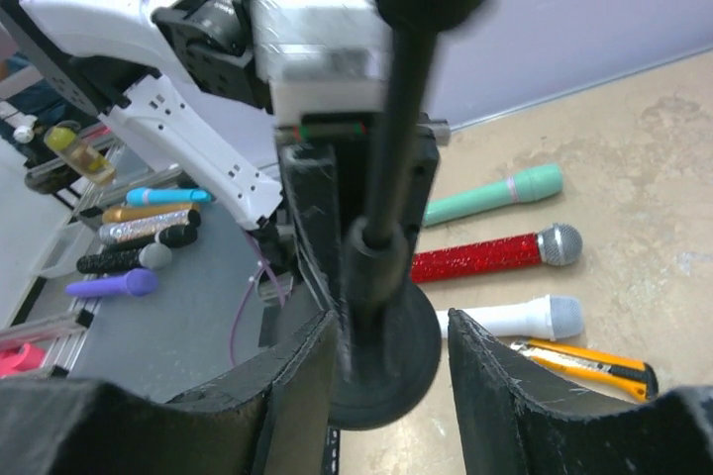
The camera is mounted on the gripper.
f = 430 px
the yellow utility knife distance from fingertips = 36.2 cm
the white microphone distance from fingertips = 34.2 cm
